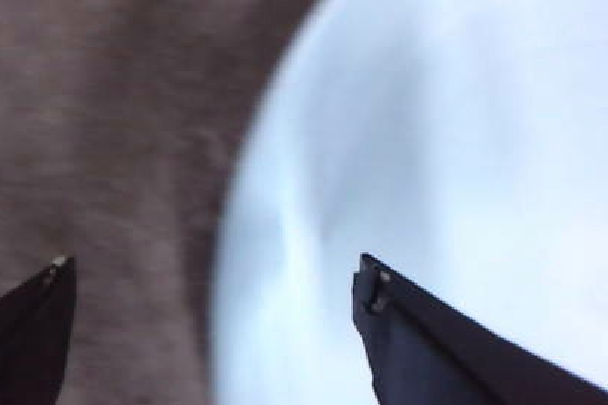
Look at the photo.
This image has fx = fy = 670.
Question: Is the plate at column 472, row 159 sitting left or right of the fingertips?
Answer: Right

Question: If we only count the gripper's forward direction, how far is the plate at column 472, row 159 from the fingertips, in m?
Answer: 0.037 m

